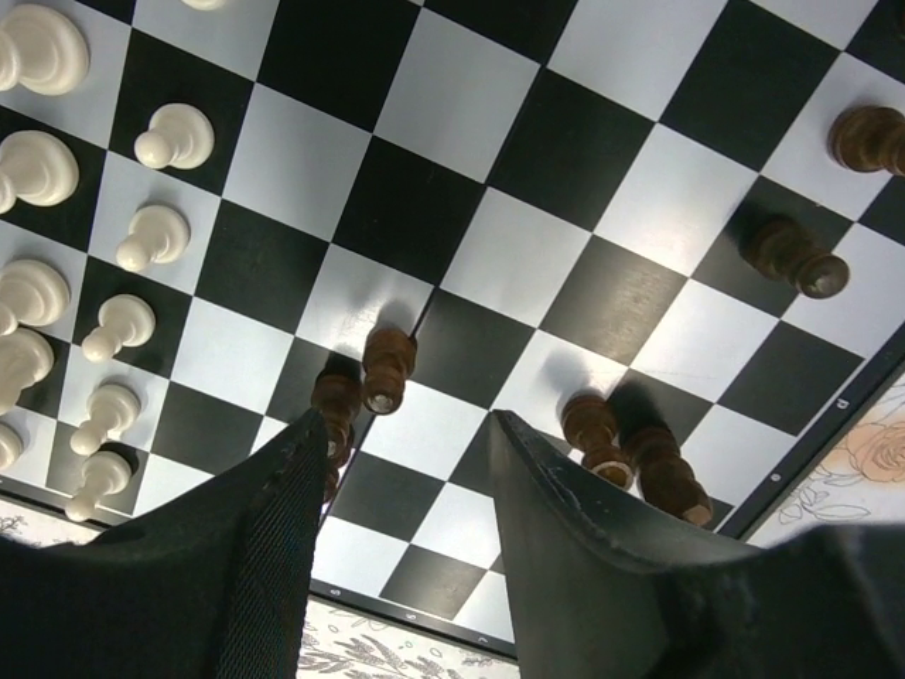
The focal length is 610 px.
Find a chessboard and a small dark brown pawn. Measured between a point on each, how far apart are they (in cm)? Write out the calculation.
Chessboard: at (497, 169), depth ≈ 15.9 cm
Small dark brown pawn: at (388, 360), depth ≈ 17.2 cm
Offset in the image plane ≈ 5.8 cm
Depth offset = 17.2 - 15.9 = 1.3 cm
Distance = √(offset in the image plane² + depth offset²) = √(5.8² + 1.3²) = 5.9 cm
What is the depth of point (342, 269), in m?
0.173
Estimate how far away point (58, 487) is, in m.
0.215
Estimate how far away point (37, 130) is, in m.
0.156
